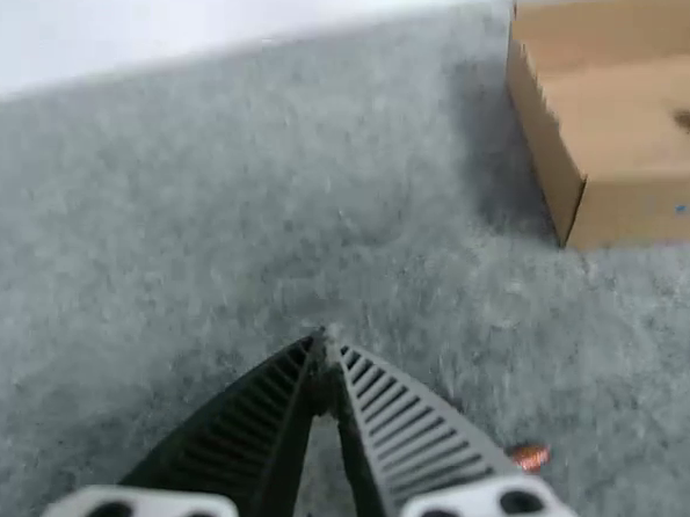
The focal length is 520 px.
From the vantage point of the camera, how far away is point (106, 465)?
224mm

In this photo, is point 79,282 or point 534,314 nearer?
point 534,314

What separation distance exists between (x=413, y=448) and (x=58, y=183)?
34.3cm

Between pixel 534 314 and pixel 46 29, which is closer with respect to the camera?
pixel 534 314

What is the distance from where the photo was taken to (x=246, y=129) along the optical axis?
1.181 feet

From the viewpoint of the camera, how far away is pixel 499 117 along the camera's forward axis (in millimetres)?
326

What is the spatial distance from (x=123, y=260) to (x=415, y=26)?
0.281 metres

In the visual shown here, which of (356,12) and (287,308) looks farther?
(356,12)

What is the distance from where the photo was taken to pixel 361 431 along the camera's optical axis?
0.096 m

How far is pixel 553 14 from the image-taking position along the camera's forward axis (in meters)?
0.310

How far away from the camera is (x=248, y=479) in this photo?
85 mm

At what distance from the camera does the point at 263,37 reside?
16.88 inches

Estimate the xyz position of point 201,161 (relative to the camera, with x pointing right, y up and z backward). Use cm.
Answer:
(-9.4, 6.3, -34.5)

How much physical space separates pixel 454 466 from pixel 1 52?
1.562 ft

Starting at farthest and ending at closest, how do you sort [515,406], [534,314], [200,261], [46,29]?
[46,29], [200,261], [534,314], [515,406]

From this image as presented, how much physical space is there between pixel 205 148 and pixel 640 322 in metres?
0.275

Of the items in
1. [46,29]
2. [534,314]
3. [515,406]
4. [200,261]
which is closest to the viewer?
[515,406]

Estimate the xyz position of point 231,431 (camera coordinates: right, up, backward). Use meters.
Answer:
(-0.020, -0.031, -0.094)

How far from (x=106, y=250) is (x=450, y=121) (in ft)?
0.730

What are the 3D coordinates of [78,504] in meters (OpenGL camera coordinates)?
(-0.037, -0.034, -0.073)

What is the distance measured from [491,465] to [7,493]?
0.228m

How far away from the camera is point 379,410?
101 millimetres

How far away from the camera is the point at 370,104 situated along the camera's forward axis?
35.6 cm
